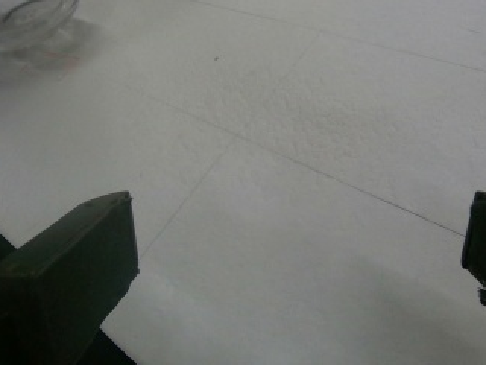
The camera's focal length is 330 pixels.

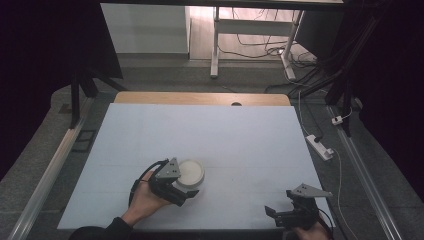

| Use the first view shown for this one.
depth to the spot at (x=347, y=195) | 14.9 cm |
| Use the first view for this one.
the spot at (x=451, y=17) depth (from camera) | 18.9 cm |
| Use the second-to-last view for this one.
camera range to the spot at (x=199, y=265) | 14.9 cm |
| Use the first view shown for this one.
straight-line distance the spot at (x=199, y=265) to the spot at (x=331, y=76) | 12.6 cm |
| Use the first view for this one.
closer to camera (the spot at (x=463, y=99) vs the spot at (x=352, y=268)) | The spot at (x=352, y=268) |
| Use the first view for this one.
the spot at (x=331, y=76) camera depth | 18.7 cm |
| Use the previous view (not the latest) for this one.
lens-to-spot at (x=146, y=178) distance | 18.0 cm |
